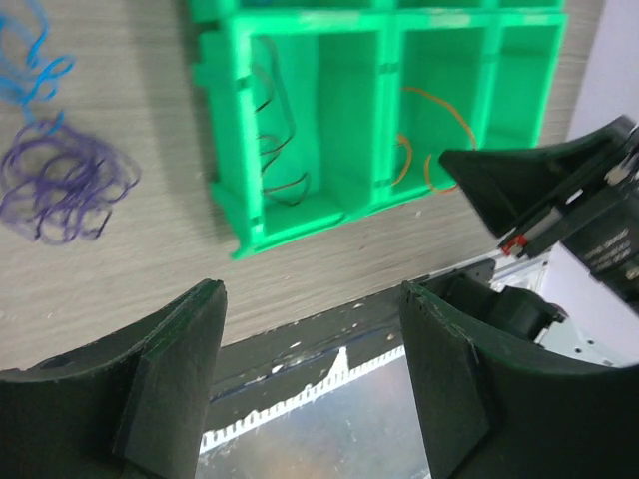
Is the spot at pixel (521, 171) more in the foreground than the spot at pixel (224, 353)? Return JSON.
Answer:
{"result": true}
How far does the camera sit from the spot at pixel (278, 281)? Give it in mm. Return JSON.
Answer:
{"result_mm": 402}
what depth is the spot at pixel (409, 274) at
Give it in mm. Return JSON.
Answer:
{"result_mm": 530}
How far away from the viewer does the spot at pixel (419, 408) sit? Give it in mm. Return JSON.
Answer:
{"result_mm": 123}
